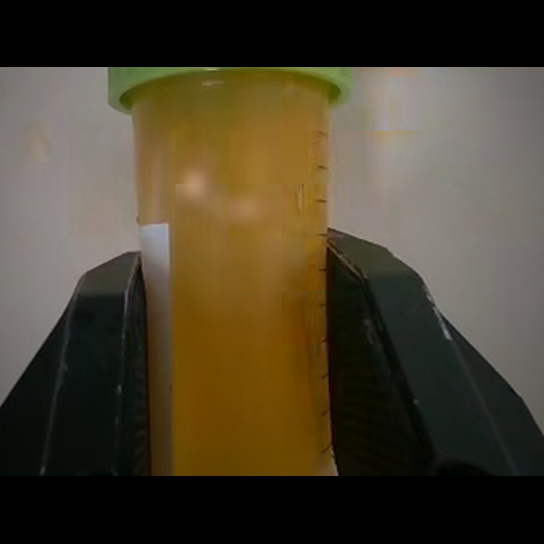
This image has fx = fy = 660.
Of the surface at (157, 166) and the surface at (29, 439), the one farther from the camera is the surface at (157, 166).
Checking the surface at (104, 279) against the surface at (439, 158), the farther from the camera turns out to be the surface at (439, 158).
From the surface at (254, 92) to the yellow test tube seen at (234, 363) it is 3.4 centimetres.
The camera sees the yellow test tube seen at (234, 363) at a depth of 8.3 centimetres.
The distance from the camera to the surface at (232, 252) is 8.2 centimetres.
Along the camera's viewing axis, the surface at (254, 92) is 8.1 centimetres out.
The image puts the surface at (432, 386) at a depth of 6.7 centimetres.
